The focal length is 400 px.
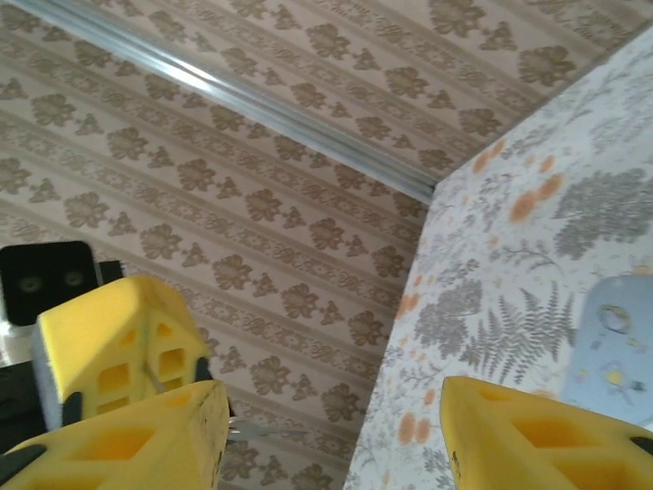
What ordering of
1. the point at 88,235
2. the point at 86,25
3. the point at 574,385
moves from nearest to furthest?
the point at 574,385 < the point at 88,235 < the point at 86,25

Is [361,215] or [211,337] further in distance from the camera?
[361,215]

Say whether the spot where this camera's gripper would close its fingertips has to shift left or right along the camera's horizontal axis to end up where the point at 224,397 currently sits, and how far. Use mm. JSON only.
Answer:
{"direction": "left", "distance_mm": 26}

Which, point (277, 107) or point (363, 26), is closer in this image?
point (363, 26)

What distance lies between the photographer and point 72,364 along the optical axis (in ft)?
0.405

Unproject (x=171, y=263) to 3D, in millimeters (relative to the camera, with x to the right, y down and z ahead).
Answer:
(-279, 34, 703)

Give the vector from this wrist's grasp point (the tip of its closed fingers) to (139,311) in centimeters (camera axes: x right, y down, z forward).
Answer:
(-6.3, -1.4, 3.6)

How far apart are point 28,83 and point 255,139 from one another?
0.413 metres

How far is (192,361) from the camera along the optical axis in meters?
0.150

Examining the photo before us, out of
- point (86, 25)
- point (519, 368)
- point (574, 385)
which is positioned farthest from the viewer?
point (86, 25)

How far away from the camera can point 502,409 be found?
0.073m

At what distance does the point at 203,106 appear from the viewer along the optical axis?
0.786 m

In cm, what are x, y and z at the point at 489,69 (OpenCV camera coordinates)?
(22.1, -24.2, 54.8)

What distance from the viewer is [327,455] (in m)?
0.690

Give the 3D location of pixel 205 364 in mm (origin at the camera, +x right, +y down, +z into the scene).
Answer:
(-48, 47, 155)

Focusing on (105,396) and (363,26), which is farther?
(363,26)

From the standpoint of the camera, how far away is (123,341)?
0.128 m

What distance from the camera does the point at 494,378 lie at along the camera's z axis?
1.271ft

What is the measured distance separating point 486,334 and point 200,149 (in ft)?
1.984

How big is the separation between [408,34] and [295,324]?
50.4cm

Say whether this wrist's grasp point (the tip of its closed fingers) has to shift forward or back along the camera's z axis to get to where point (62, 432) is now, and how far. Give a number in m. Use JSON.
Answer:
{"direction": "back", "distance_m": 0.025}

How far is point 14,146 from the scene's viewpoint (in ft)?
2.231

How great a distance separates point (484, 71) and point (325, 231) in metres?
0.390

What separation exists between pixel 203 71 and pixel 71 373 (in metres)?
0.770

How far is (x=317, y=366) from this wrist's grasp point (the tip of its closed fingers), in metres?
0.658

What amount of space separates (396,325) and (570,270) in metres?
0.352

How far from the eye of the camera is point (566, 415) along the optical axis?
0.071 m
